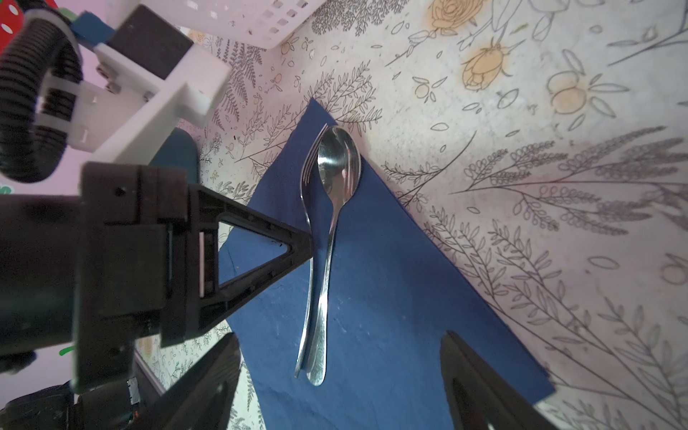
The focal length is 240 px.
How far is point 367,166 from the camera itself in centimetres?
15.1

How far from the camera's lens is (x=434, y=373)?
0.122 m

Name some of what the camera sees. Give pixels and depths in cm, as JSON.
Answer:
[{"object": "table cover", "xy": [521, 186], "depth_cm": 10.7}, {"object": "napkin", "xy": [391, 297], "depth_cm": 13.8}]

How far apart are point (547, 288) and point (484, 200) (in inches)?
1.64

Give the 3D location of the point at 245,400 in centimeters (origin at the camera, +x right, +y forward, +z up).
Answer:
(-8.8, 22.2, -16.5)

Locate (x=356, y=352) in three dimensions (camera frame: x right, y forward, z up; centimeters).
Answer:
(1.0, 15.0, -8.3)

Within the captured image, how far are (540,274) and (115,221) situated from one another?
6.24 inches

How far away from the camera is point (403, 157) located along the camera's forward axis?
14.1 centimetres

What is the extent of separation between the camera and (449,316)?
120 millimetres

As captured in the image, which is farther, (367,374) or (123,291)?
(367,374)

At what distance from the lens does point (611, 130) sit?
0.301 ft

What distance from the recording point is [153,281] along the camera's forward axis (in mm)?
78

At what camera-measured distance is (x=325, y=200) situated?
170mm

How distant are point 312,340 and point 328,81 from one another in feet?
0.580

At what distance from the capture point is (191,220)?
106 mm

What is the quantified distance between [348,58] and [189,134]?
0.239 metres

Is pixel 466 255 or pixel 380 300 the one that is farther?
pixel 380 300
